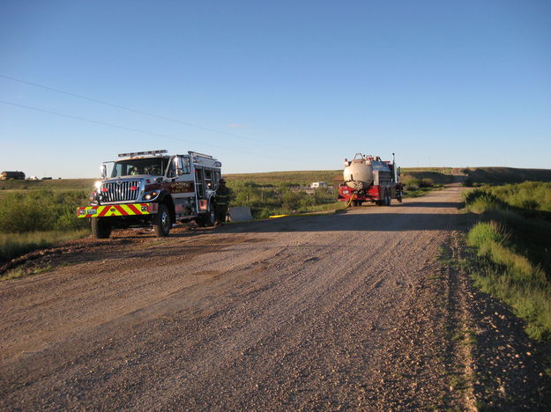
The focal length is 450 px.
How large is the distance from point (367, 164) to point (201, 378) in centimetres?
2398

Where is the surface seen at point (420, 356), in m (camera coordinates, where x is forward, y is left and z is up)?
(4.39, -1.40, -1.46)

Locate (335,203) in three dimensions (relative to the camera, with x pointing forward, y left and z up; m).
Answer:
(31.62, -4.19, 0.15)

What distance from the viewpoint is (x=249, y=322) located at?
5.39 metres

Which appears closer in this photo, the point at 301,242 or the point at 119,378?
the point at 119,378

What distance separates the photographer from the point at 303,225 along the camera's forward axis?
16.1 m

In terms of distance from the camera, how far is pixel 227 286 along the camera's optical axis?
723 centimetres

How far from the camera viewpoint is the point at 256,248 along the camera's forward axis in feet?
36.5

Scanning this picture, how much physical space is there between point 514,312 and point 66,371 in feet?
17.5

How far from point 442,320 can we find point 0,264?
10069 mm

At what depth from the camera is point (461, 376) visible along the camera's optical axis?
3.98 metres

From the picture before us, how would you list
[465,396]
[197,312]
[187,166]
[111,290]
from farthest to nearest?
1. [187,166]
2. [111,290]
3. [197,312]
4. [465,396]

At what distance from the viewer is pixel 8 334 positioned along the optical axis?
5.17 metres

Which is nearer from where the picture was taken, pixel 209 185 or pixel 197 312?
pixel 197 312

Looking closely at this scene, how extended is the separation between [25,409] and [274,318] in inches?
112

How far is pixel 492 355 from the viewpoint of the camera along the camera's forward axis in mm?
4457

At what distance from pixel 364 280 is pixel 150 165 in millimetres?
9972

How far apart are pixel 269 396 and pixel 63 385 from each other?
1.74 m

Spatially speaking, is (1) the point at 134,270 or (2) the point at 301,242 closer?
(1) the point at 134,270

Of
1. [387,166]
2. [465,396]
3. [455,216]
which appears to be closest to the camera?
[465,396]

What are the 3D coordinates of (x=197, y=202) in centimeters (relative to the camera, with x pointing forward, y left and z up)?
(1703, 292, 12)

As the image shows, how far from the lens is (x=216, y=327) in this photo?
17.2 ft

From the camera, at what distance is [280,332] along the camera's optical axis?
5.06 meters
